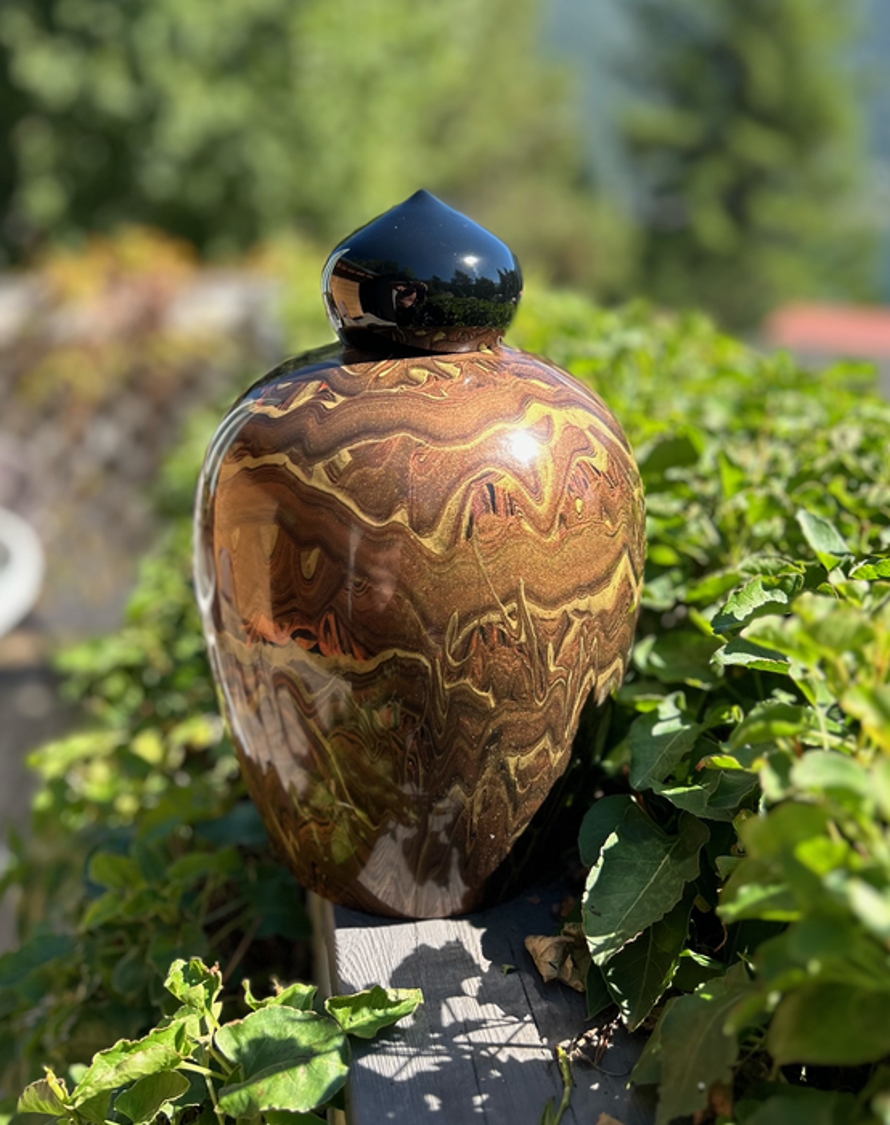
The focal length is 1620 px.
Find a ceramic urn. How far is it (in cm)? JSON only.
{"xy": [415, 571], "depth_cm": 59.7}
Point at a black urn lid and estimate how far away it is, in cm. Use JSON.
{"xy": [421, 282], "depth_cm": 62.7}
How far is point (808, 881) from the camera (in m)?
0.471
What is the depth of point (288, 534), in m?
0.609
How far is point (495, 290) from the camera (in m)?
0.639
